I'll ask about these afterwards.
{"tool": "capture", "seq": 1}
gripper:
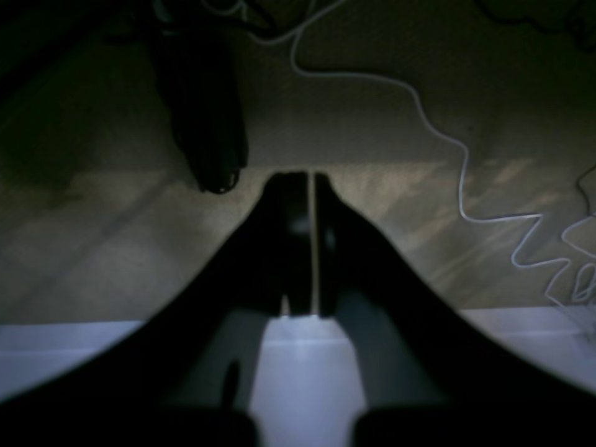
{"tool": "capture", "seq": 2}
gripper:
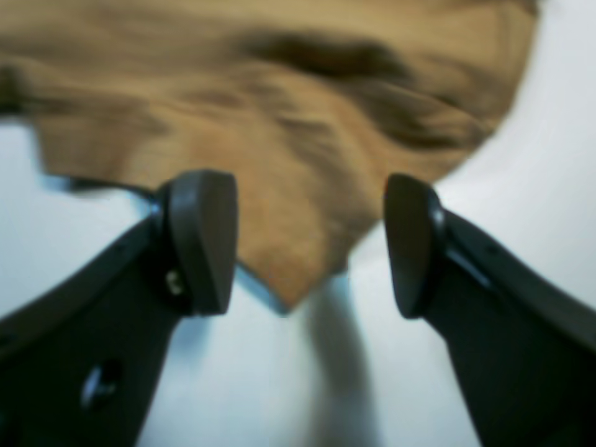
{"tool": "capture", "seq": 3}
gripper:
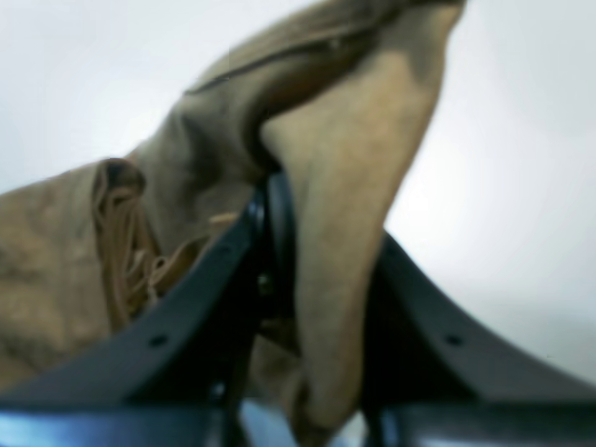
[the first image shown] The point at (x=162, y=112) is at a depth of 0.56 m.
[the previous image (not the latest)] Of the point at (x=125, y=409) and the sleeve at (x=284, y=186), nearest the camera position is the point at (x=125, y=409).
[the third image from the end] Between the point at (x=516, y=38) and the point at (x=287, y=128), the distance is 0.38 m.
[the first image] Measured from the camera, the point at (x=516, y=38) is 0.50 m away.
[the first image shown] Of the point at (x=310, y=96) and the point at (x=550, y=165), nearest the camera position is the point at (x=310, y=96).
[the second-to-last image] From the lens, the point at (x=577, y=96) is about 0.15 m away.
